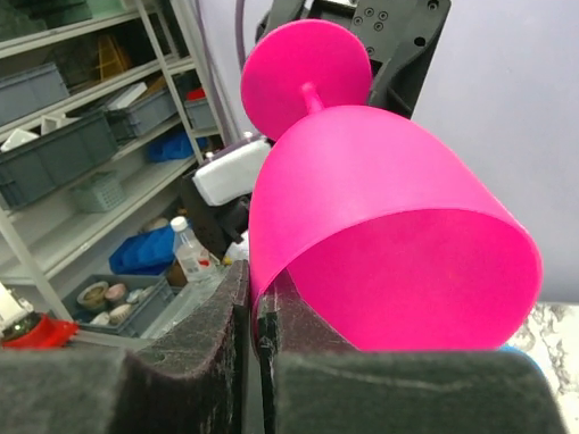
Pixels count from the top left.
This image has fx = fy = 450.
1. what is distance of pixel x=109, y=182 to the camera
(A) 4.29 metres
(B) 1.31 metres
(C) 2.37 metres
C
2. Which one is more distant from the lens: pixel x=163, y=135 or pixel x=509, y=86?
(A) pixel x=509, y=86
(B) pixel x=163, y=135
B
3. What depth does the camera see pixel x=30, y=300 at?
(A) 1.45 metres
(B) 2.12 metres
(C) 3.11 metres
B
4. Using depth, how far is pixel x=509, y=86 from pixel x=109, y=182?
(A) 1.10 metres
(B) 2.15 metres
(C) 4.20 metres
B
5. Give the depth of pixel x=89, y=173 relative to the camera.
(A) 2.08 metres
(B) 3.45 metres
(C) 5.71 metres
A
